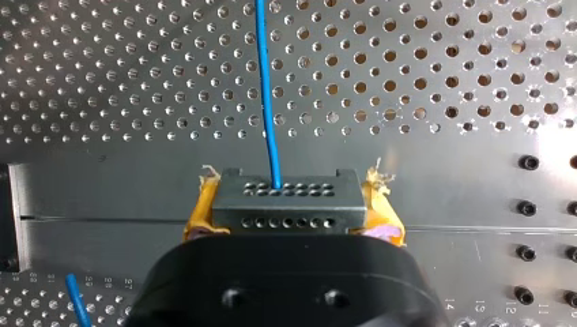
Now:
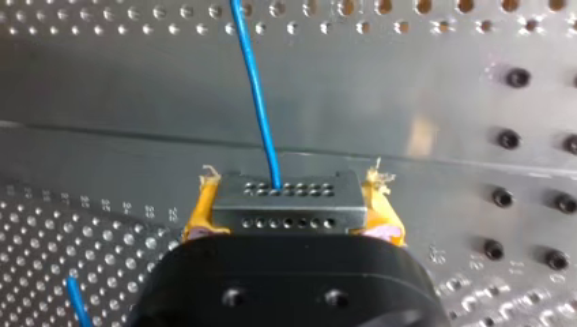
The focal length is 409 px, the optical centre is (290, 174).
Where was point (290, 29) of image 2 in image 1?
[345, 129]
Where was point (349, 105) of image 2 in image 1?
[397, 186]
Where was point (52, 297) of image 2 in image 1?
out of view
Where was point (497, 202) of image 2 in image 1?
[522, 257]
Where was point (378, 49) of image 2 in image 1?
[418, 143]
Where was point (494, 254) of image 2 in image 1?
[526, 299]
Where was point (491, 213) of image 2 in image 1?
[518, 266]
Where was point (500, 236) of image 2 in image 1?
[527, 283]
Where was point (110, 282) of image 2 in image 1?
out of view
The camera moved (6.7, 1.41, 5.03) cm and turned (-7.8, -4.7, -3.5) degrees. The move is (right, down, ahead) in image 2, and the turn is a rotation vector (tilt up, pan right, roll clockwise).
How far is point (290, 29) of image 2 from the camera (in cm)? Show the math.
In image 1: (345, 129)
Lens distortion: small
With the camera's turn undone = (345, 129) rotated by (7.8, 4.7, 3.5) degrees = (386, 75)
Shift in x = 386 - 290 = 96 px
Pixels from centre = 386 - 290 = 96 px
Depth = (focal length * move right - pixels from centre * move ahead) / shift = (409 * 6.7 - 96 * 5.03) / 96 = (2740.3 - 482.88) / 96 = 2257.42 / 96 = 23.5 cm
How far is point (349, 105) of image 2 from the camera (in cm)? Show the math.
In image 1: (397, 186)
Lens distortion: small
With the camera's turn undone = (397, 186) rotated by (7.8, 4.7, 3.5) degrees = (435, 138)
Shift in x = 435 - 349 = 86 px
Pixels from centre = 435 - 290 = 145 px
Depth = (focal length * move right - pixels from centre * move ahead) / shift = (409 * 6.7 - 145 * 5.03) / 86 = (2740.3 - 729.35) / 86 = 2010.95 / 86 = 23.4 cm
